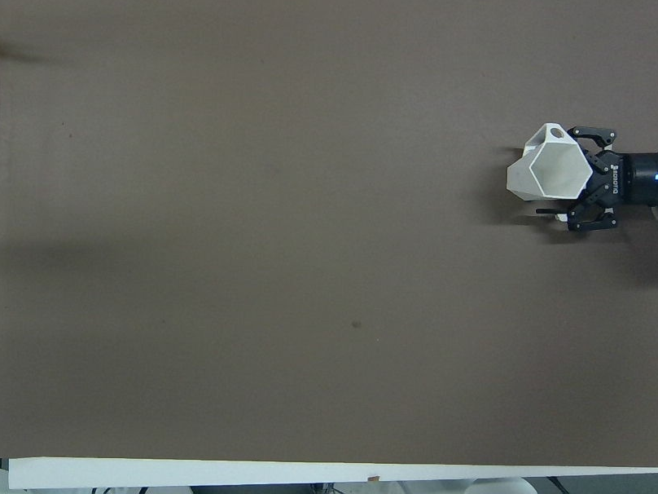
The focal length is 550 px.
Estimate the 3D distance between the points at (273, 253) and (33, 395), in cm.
41.4
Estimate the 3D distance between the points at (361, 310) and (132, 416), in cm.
37.6
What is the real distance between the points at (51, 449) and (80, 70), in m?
0.575
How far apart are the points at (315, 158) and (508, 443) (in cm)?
50.9
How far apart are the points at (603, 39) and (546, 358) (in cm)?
50.7
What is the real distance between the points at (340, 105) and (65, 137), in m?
0.431
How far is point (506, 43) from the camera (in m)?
0.879
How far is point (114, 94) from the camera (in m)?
0.871
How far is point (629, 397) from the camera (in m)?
0.833
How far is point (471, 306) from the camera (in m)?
0.841
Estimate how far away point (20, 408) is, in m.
0.815
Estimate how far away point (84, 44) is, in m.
0.875
